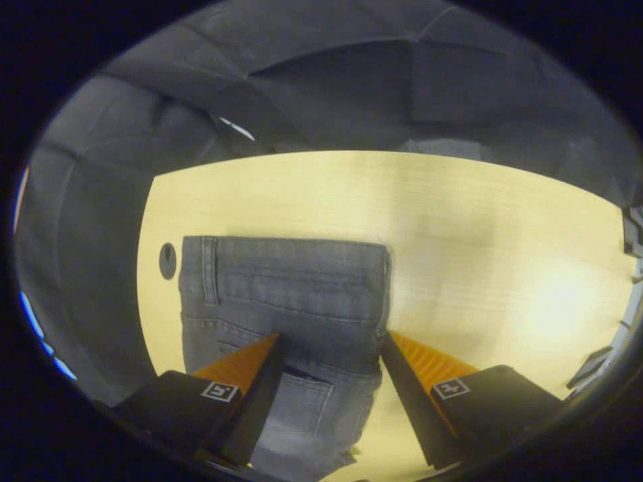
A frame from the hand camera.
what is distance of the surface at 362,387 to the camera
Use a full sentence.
The distance between the lens and the surface at 362,387 is 0.124 meters.
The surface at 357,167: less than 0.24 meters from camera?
Yes.
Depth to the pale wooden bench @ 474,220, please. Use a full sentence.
The pale wooden bench @ 474,220 has a depth from the camera of 0.120 meters.
